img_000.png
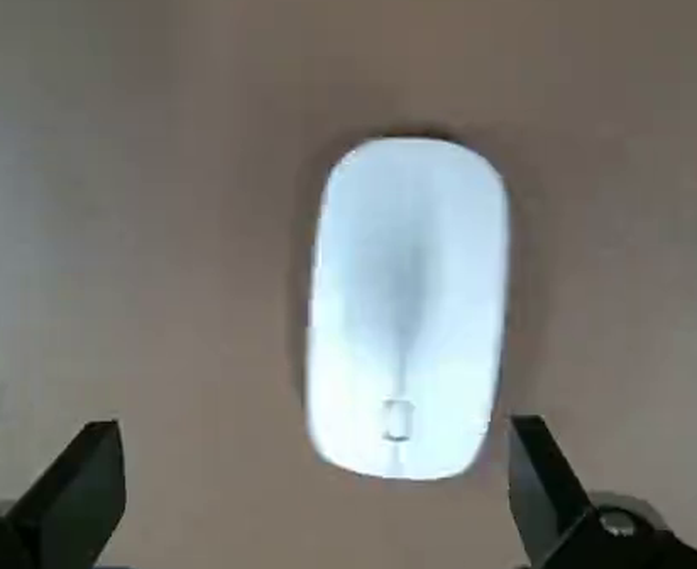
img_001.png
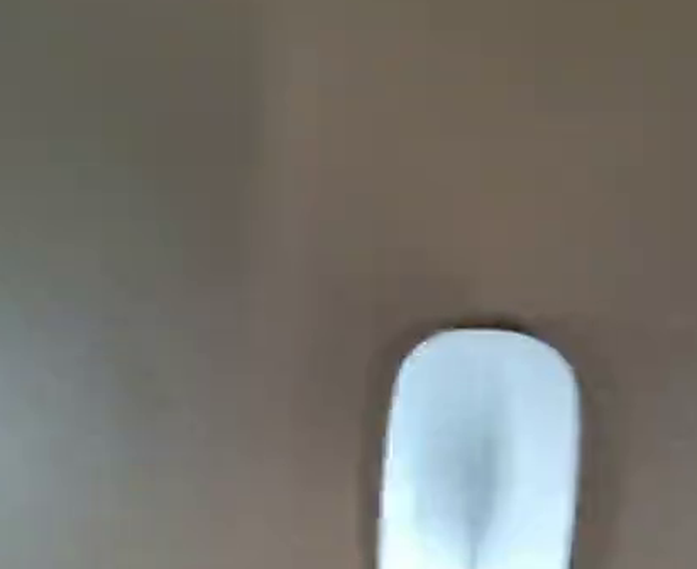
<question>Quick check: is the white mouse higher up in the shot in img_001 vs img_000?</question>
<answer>No</answer>
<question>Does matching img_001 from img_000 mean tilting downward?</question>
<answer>No</answer>
